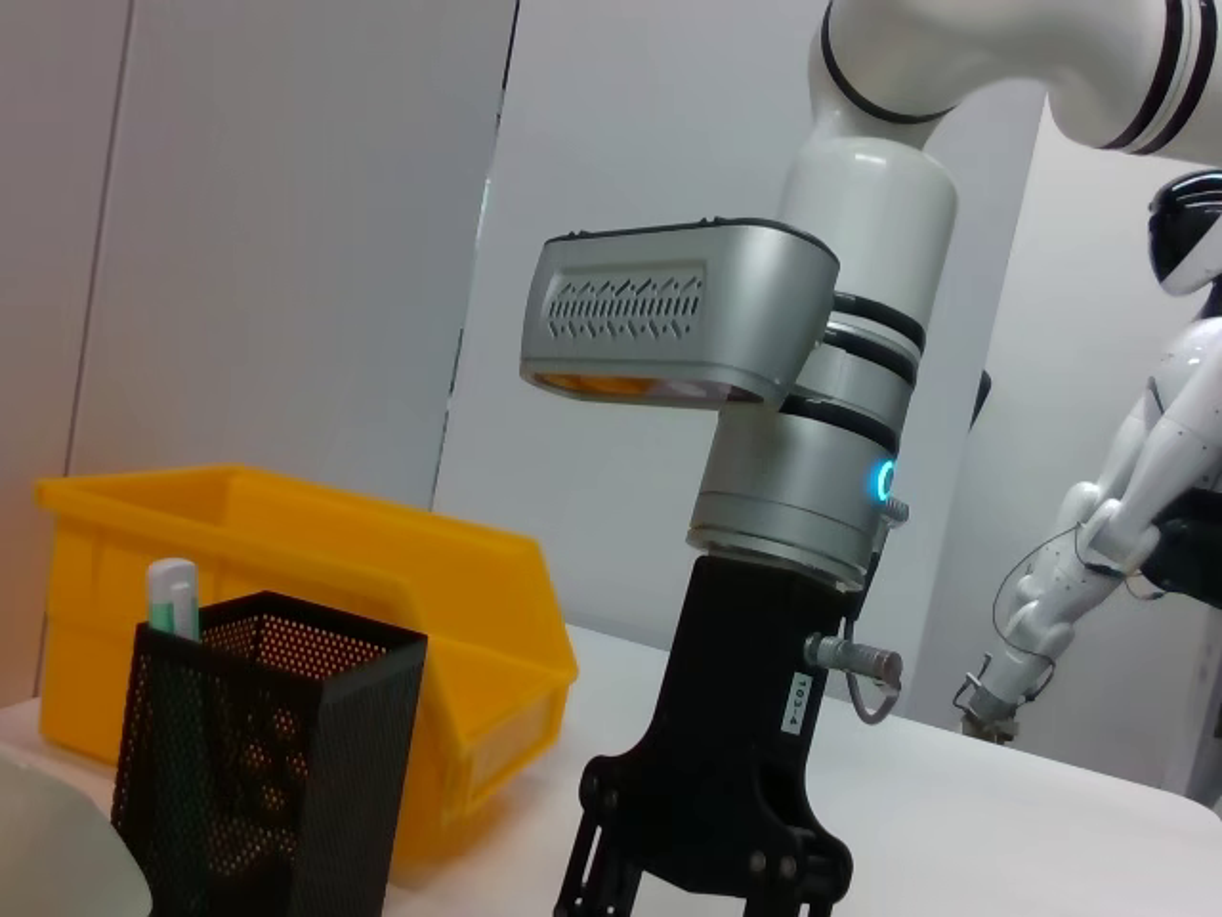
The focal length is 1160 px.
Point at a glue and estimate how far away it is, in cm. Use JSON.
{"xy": [174, 595], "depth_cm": 38.4}
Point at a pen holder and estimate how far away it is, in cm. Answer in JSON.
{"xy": [270, 755], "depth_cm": 36.3}
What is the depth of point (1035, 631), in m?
1.97
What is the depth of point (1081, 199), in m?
2.38
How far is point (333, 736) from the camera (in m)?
0.37
